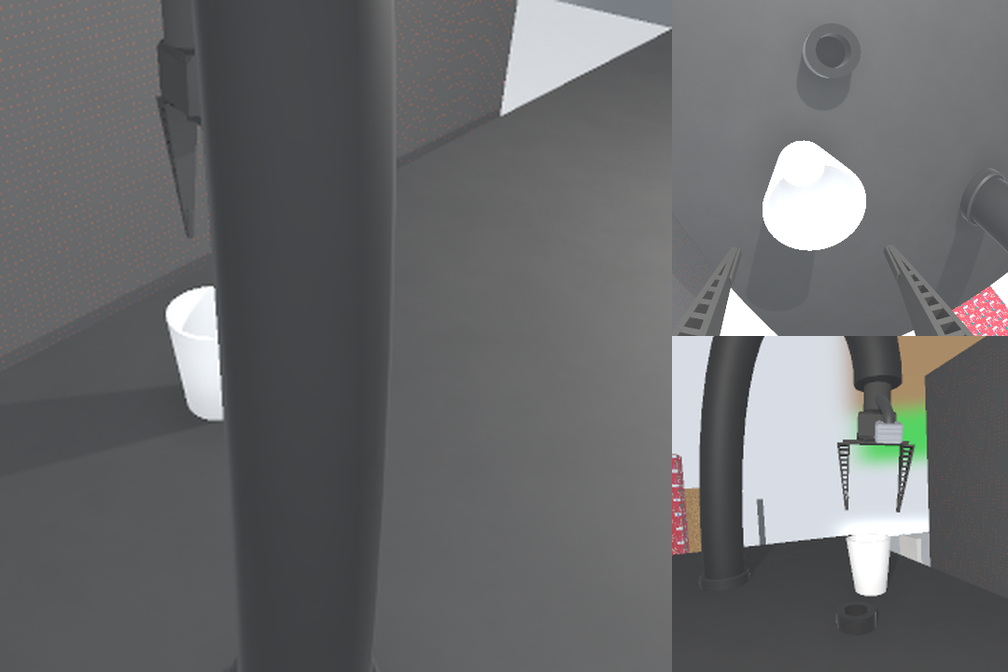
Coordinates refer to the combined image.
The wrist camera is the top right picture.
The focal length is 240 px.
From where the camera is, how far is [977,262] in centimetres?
41.9

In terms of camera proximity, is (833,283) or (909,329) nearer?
(833,283)

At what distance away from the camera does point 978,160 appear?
309 millimetres

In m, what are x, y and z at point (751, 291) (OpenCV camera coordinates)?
(-0.123, 0.182, 0.298)

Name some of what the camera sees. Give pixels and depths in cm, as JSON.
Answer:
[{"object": "cup", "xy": [812, 199], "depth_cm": 23.0}]

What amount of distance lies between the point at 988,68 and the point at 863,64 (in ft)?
0.61

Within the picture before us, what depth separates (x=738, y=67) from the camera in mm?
192

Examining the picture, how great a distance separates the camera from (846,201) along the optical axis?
19.8 centimetres

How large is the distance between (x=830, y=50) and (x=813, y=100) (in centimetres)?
5.2

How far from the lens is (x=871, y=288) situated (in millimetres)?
353

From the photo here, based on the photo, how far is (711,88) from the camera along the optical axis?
0.19 meters

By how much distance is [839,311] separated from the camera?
36.1cm

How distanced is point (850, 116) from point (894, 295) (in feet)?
1.06

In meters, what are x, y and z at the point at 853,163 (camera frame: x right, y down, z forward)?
(0.015, -0.005, 0.259)

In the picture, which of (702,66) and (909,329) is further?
(909,329)

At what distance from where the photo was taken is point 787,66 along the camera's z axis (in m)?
0.20

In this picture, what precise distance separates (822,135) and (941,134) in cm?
14.9
